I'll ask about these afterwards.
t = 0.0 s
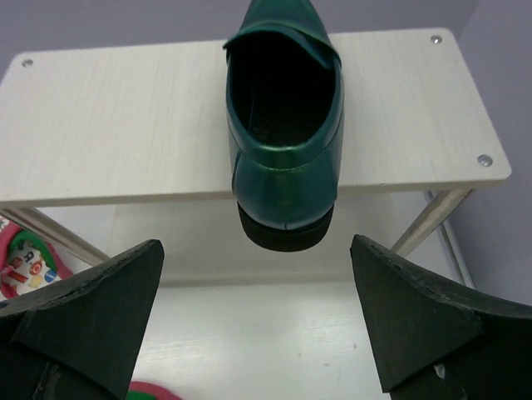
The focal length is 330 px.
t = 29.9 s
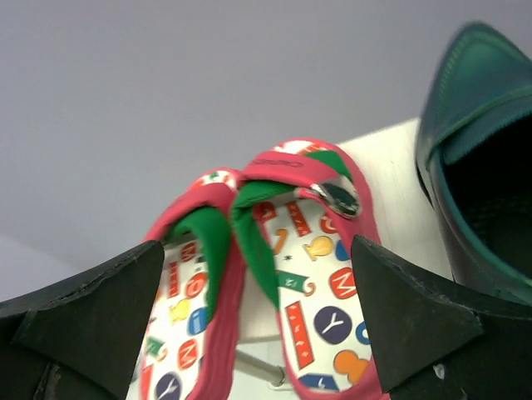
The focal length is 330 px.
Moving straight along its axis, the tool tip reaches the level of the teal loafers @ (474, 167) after 88 mm.
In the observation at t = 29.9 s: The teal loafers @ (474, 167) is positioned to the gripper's right.
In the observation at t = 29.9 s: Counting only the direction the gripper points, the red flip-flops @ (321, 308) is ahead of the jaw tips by 6 mm.
